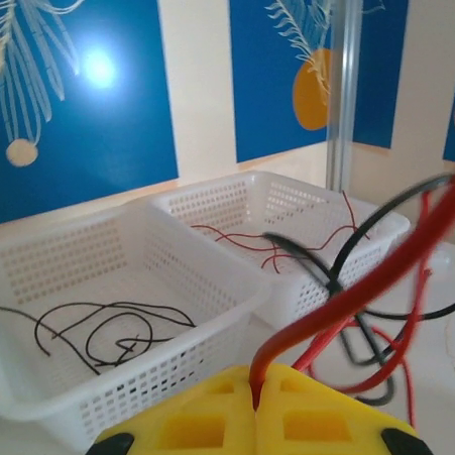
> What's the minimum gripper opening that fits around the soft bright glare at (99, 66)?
About 4.0 cm
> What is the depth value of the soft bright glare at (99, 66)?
About 54.7 cm
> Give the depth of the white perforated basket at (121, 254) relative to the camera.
About 63.4 cm
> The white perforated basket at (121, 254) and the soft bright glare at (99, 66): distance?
About 27.9 cm
